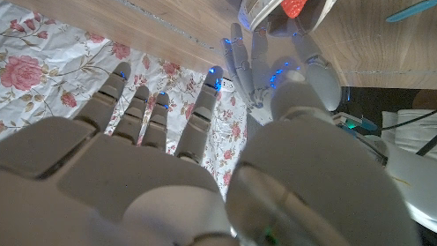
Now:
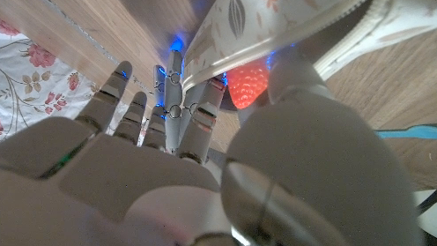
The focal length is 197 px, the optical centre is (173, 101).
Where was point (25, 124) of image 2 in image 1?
[127, 102]
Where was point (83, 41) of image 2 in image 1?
[155, 25]
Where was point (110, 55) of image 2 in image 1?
[176, 27]
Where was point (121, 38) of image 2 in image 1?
[186, 11]
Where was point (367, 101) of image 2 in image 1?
out of view
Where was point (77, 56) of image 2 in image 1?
[148, 40]
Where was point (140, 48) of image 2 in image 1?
[201, 13]
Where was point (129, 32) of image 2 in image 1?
[192, 4]
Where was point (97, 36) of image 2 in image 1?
[167, 17]
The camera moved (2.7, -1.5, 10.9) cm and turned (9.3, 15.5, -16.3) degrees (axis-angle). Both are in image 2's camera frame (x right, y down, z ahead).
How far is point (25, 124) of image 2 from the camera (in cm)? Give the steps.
In image 1: (127, 102)
Lens distortion: small
Corrected for the turn = (127, 102) rotated by (-9.3, -15.5, 16.3) degrees = (62, 113)
Shift in x = 62 - 25 = 37 px
Pixels from centre = 62 - 173 = -111 px
Depth = (focal length * move right - pixels from centre * move ahead) / shift = (197 * 2.7 - (-111) * 10.9) / 37 = (531.9 - (-1209.9)) / 37 = 1741.8 / 37 = 47.1 cm
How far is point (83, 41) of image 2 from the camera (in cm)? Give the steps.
In image 1: (155, 25)
Lens distortion: small, but non-square pixels can throw off triangulation
Estimated depth ~ 32.5 cm
